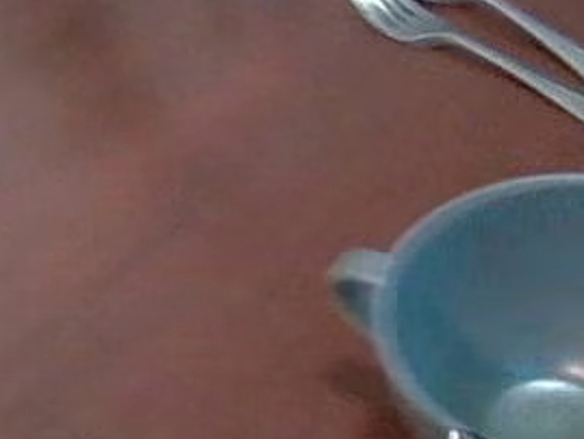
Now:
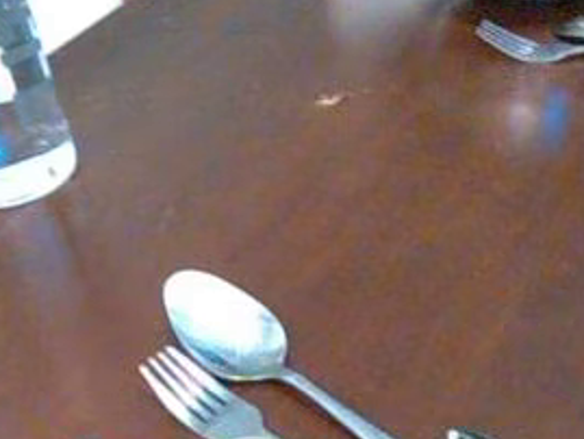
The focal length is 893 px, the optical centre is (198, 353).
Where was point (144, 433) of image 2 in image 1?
[346, 31]
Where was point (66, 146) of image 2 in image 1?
out of view
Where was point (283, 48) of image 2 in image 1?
out of view
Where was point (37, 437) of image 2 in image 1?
[255, 36]
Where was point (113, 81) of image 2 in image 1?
out of view
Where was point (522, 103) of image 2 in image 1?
out of view
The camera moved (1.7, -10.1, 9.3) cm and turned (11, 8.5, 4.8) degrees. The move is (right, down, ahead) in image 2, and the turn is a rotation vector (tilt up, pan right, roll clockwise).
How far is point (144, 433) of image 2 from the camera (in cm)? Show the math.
Same point in image 1: (346, 31)
Lens distortion: small
Without the rotation = (346, 31) rotated by (-11, -8.5, -4.8) degrees = (189, 212)
Parallax in y = 212 - 433 = -221 px
Pixels from centre = 212 - 353 = -141 px
Depth = (focal length * move down - pixels from centre * move ahead) / parallax = (893 * (-10.1) - (-141) * 9.3) / (-221) = (-9019.3 - (-1311.3)) / (-221) = -7708 / (-221) = 34.9 cm
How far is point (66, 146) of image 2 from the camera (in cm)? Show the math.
Same point in image 1: out of view, so can't triangulate
Estimated depth ~ 50.1 cm
